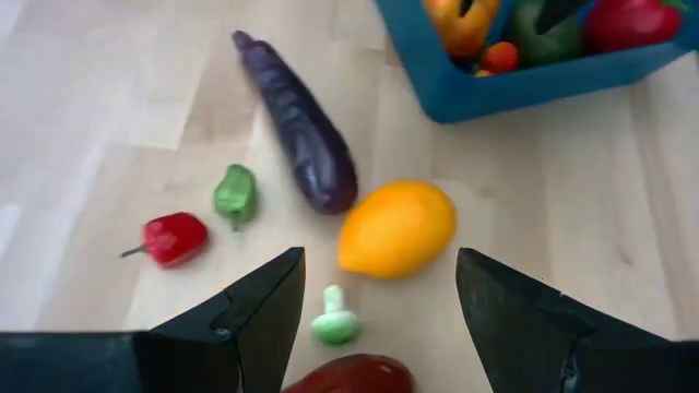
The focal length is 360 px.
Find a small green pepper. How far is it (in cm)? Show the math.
Pixel: (236, 191)
Edges: (224, 219), (251, 171)
Span in pixels = sqrt((251 - 224)**2 + (219 - 171)**2) = 55 px
True span ~ 3.5 cm
Distance = focal length * true span / span in pixels = 360 * 3.5 / 55 = 22.9 cm
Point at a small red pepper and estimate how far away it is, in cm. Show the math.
Pixel: (173, 237)
Edges: (145, 224), (182, 261)
Span in pixels = sqrt((182 - 145)**2 + (261 - 224)**2) = 52 px
True span ~ 3.0 cm
Distance = focal length * true span / span in pixels = 360 * 3.0 / 52 = 20.8 cm
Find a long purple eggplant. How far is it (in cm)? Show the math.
Pixel: (297, 120)
Edges: (274, 128), (320, 107)
Span in pixels = sqrt((320 - 274)**2 + (128 - 107)**2) = 51 px
True span ~ 3.4 cm
Distance = focal length * true span / span in pixels = 360 * 3.4 / 51 = 24.0 cm
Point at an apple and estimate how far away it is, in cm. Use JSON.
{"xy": [352, 376], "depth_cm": 17.1}
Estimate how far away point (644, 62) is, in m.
0.291
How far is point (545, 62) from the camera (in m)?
0.285
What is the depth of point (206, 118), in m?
0.264
